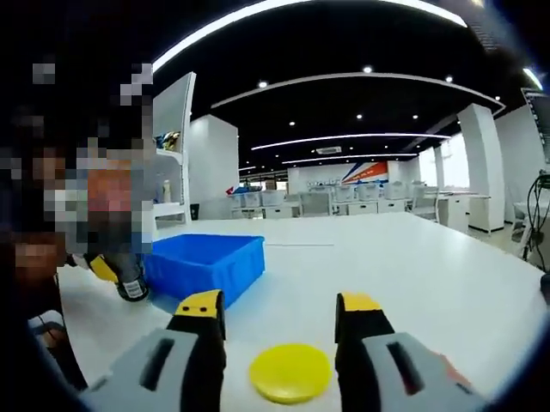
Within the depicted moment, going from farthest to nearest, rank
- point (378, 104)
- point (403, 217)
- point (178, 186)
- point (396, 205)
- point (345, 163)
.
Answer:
point (345, 163), point (378, 104), point (396, 205), point (178, 186), point (403, 217)

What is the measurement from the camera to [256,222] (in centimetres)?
106.3

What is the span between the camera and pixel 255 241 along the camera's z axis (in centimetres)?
30.4

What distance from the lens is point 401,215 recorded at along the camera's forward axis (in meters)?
0.866

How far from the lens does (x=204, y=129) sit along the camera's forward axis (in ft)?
9.106

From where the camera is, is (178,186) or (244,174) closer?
(178,186)

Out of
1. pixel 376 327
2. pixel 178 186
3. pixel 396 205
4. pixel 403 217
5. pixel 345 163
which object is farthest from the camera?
pixel 345 163

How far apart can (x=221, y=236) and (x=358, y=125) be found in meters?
5.014

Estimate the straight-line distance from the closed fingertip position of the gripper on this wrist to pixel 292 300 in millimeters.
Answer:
139

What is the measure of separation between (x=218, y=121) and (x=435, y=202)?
12.844ft

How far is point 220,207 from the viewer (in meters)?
2.253

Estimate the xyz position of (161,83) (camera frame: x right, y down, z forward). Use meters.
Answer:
(-1.983, -1.994, 1.904)

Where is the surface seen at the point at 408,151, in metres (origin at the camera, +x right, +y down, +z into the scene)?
(4.369, -1.955, 5.084)

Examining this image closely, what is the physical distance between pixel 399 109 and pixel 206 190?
173.29 inches

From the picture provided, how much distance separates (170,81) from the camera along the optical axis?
1946mm

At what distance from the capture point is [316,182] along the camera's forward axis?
5476 mm

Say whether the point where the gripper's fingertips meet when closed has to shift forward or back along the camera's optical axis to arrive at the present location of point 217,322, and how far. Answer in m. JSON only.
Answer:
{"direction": "back", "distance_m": 0.058}

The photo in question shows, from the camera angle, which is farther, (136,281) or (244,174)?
(244,174)

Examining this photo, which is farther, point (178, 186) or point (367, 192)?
point (367, 192)

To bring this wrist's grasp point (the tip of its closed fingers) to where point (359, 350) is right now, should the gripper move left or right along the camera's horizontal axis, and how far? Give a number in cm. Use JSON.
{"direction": "right", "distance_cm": 1.7}

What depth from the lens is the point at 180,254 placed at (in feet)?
1.241

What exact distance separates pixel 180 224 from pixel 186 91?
1102 mm

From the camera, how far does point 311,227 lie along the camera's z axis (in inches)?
30.85

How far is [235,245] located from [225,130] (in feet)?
11.566

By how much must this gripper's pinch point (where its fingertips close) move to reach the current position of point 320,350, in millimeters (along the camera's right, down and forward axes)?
(24, 83, 4)

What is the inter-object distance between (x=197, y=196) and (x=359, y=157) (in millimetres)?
4861

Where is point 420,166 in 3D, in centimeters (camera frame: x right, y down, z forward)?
(491.4, -147.9, 508.1)
